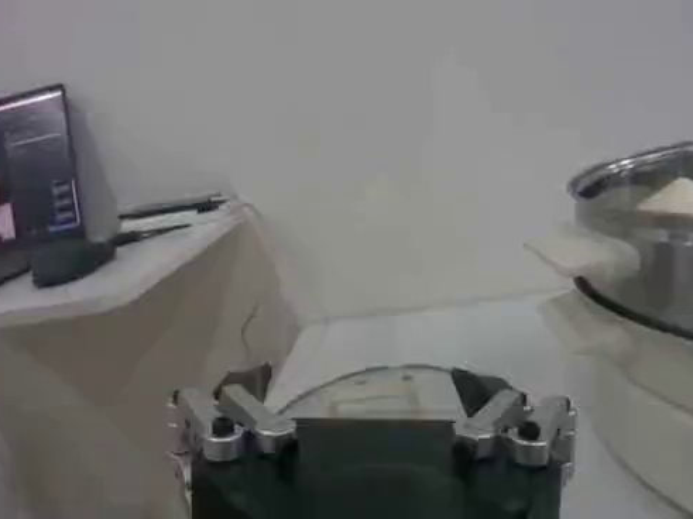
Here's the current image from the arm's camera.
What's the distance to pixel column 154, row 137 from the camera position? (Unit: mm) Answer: roughly 734 mm
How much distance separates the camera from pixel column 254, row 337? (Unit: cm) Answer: roughly 81.0 cm
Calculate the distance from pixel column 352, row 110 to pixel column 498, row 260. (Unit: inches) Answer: roughly 12.3 in
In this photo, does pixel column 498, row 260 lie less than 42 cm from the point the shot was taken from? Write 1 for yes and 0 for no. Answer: 0
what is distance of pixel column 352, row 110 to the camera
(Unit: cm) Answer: roughly 67.7 cm
